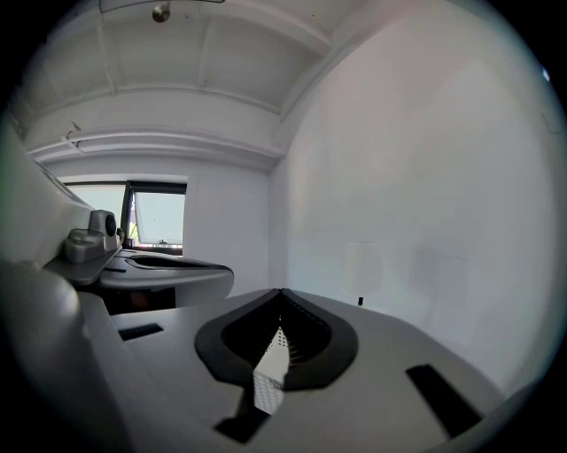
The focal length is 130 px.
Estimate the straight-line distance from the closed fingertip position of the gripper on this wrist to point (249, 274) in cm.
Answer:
172.3

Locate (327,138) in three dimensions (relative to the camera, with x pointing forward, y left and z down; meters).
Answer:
(0.862, -0.325, -0.647)

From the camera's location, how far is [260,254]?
175.1cm

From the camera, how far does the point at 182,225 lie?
1334mm

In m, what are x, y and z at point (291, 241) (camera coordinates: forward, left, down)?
(1.294, -0.074, 0.150)

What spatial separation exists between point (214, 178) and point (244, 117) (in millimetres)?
1069

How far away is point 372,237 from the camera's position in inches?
23.65

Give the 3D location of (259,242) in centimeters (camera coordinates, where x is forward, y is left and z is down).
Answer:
(175.3, 32.3, 22.8)

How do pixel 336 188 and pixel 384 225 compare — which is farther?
pixel 336 188

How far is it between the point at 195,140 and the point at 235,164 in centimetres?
59.7

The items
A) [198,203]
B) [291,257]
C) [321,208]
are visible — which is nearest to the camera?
[321,208]

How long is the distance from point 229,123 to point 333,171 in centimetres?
167.7

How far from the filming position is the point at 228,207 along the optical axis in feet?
5.226

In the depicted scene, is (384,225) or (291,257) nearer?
(384,225)

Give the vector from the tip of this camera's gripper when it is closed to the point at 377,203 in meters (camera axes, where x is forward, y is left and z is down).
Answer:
(0.471, -0.473, -0.161)

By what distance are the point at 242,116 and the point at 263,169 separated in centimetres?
92.1

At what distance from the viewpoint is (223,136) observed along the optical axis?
1086mm

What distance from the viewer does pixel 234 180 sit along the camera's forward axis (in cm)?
164.2

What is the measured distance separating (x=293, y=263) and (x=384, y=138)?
115.9 cm

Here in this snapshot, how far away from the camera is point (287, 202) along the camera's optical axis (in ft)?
4.492

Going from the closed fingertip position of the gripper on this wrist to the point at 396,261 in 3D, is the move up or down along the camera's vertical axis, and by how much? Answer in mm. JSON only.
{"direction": "down", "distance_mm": 108}

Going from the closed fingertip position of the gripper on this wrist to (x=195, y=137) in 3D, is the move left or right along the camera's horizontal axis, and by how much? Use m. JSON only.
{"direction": "left", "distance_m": 0.841}

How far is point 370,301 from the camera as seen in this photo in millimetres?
568

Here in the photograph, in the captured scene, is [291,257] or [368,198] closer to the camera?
[368,198]

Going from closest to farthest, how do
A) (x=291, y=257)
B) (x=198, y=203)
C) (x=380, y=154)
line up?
(x=380, y=154)
(x=291, y=257)
(x=198, y=203)

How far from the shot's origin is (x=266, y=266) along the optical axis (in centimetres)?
177.5

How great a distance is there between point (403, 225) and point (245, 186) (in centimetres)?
169.5
